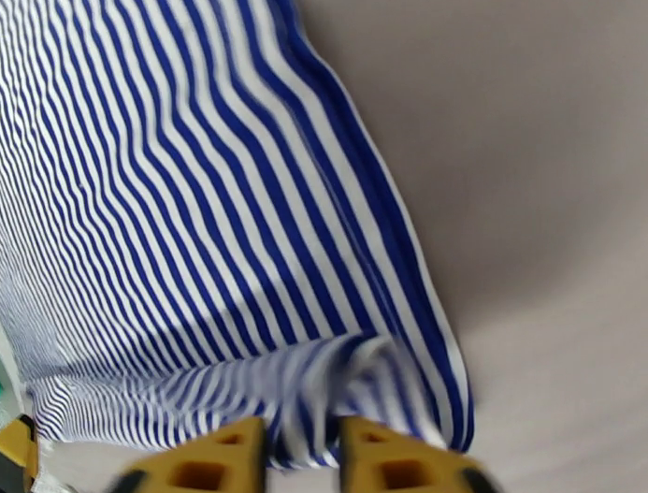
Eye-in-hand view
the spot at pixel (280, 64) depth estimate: 10 centimeters
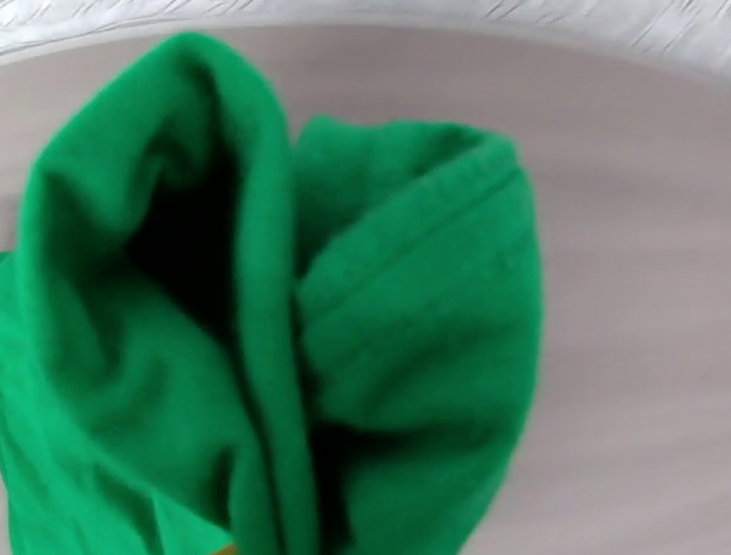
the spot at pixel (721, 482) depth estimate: 20 centimeters
